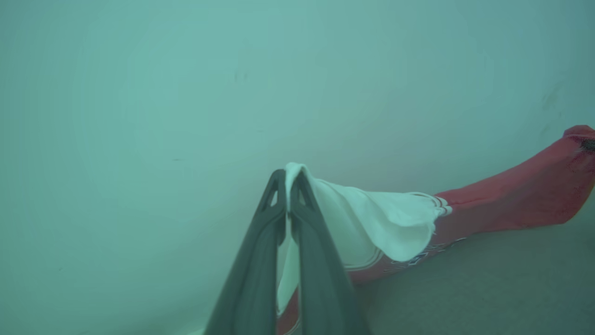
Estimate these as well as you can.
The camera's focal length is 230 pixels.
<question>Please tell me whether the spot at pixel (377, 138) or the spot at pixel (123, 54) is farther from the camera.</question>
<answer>The spot at pixel (377, 138) is the more distant one.</answer>
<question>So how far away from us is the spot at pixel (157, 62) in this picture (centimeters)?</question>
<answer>Estimated at 26.4 centimetres.</answer>
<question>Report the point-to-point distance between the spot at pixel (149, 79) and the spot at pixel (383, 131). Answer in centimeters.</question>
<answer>Somewhere around 33.6 centimetres.</answer>
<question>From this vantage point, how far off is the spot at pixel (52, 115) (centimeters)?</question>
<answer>About 25.9 centimetres from the camera.</answer>
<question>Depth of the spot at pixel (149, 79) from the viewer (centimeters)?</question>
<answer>Looks like 26.9 centimetres.</answer>
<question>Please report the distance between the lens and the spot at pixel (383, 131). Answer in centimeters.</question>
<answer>It's roughly 36.7 centimetres from the lens.</answer>
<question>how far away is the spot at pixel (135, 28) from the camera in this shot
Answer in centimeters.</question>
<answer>24.6 centimetres from the camera.</answer>
